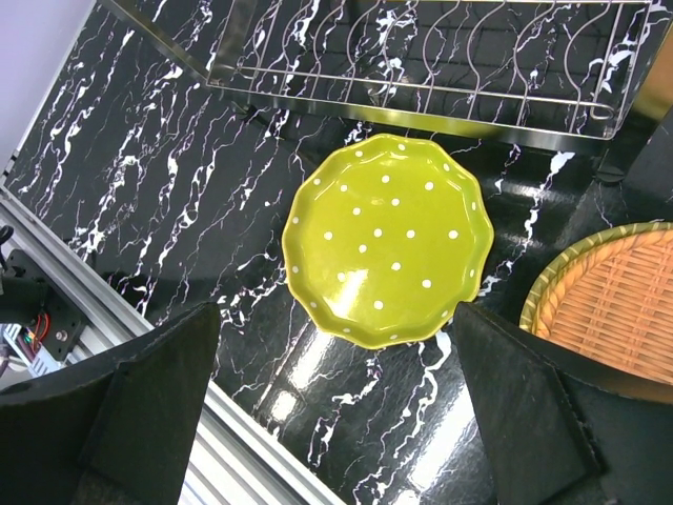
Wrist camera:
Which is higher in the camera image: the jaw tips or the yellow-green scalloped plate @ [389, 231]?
In the camera image, the yellow-green scalloped plate @ [389, 231] appears higher than the jaw tips.
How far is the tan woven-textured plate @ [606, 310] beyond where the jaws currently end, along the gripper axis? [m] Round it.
0.08 meters along the approach axis.
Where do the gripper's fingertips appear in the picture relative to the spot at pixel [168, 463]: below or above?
In the picture, the gripper's fingertips are above the spot at pixel [168, 463].
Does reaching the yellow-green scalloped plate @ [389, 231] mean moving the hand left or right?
Right, judging by the image.
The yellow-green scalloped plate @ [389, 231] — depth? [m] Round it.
Depth: 0.38 meters.
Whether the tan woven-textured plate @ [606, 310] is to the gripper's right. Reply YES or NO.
YES.
